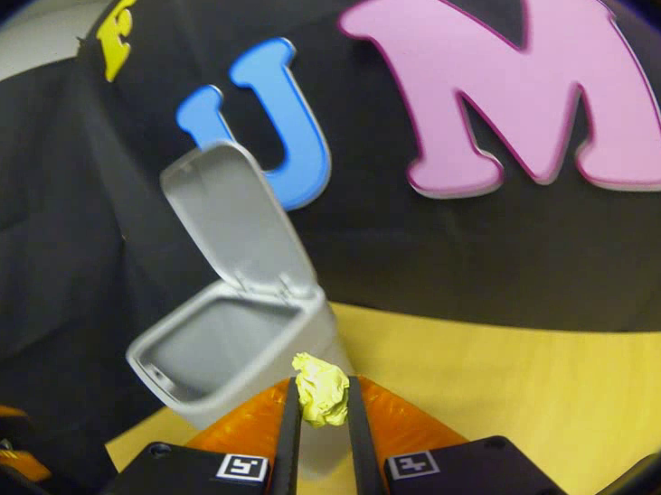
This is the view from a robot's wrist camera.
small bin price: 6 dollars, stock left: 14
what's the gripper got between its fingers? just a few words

a crumpled yellow piece of paper

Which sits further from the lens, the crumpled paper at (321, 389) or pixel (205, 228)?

pixel (205, 228)

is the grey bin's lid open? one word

yes

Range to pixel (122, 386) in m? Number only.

0.820

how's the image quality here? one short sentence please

it's bright enough to see everything, but a bit soft and grainy.

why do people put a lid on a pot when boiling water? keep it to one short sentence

it traps the heat so the water boils faster.

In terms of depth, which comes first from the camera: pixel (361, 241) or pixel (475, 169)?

pixel (475, 169)

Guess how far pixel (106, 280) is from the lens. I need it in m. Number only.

0.680

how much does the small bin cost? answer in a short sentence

the small bin costs 6 dollars.

